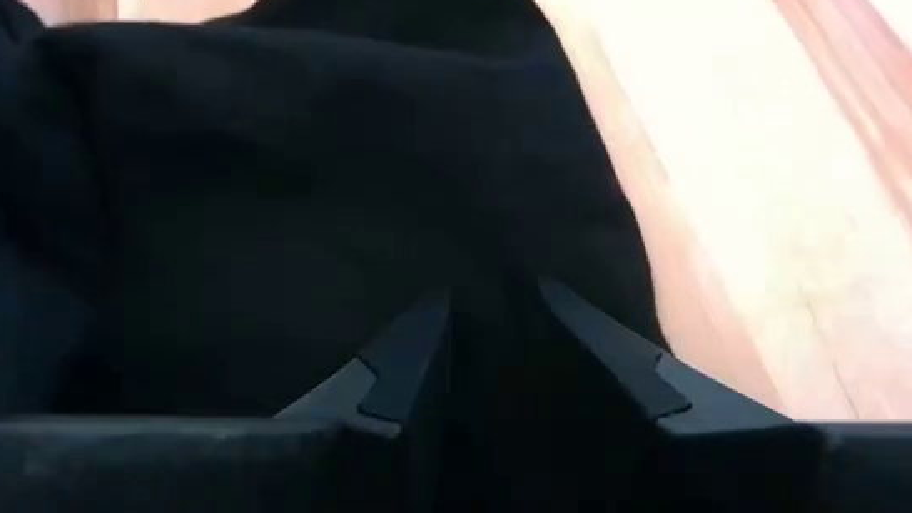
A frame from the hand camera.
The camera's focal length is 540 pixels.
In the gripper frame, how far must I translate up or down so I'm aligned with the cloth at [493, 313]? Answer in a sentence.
In end-effector coordinates, the vertical delta from the gripper's pointing axis to the cloth at [493, 313] is 1mm down.
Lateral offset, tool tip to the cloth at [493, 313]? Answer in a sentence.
Measured left/right from the fingertips, the cloth at [493, 313] sits 1mm left.
